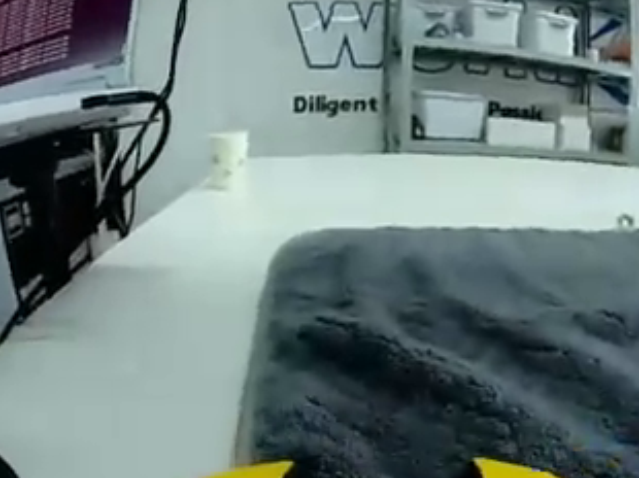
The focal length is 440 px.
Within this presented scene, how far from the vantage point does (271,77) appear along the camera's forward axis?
2.572 meters

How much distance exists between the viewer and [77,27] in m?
0.239

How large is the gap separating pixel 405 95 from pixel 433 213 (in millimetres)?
1767

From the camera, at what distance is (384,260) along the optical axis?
291mm

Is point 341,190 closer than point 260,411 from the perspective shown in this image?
No

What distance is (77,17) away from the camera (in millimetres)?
239

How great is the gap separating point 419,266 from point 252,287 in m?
0.110

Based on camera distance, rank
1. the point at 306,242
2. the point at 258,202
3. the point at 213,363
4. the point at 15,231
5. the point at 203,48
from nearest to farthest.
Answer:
the point at 213,363, the point at 306,242, the point at 258,202, the point at 15,231, the point at 203,48

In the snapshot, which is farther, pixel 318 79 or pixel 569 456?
pixel 318 79

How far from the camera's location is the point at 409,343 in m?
0.177

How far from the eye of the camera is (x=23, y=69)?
0.815 feet

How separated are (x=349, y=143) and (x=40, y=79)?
254.0 cm

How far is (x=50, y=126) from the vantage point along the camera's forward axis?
0.623ft

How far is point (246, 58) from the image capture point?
8.288 feet

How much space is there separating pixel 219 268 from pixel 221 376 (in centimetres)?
14.0

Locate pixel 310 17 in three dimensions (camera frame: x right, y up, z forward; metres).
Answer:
(-0.092, 1.380, 2.483)

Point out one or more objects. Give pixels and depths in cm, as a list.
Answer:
- white table (120, 376): 18.3 cm
- grey towel (594, 359): 15.6 cm

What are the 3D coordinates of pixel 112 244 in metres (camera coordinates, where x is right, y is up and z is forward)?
(-1.274, -0.011, 2.472)
